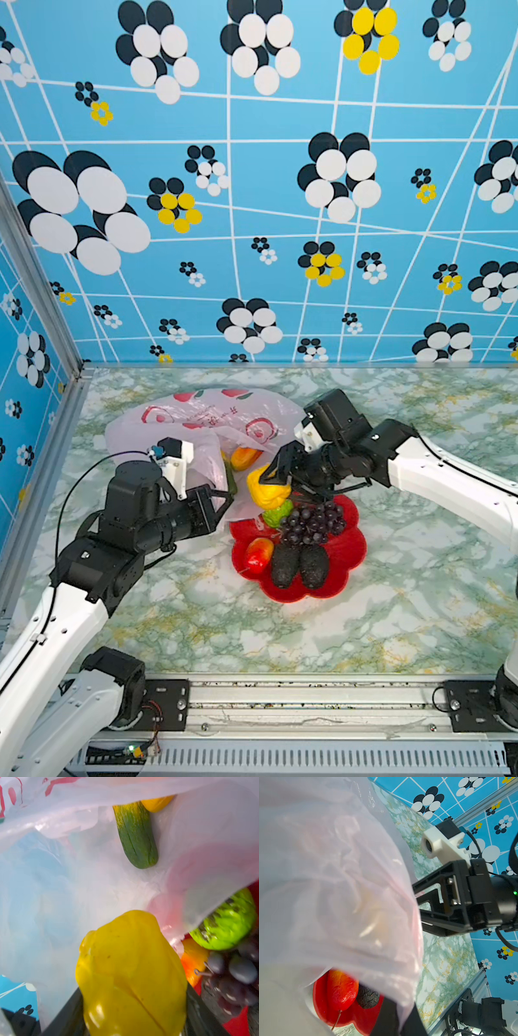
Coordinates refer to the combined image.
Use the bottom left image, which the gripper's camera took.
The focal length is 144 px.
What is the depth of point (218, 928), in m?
0.12
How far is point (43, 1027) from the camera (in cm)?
19.0
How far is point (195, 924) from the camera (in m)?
0.13
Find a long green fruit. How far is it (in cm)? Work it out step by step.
Pixel: (137, 837)
Edges: (120, 839), (152, 832)
Size in the image = sqrt((152 - 120)**2 + (839 - 832)**2) = 33 px
Real size ~ 4.5 cm
Distance from the camera = focal length * real size / size in the image = 144 * 4.5 / 33 = 19.6 cm
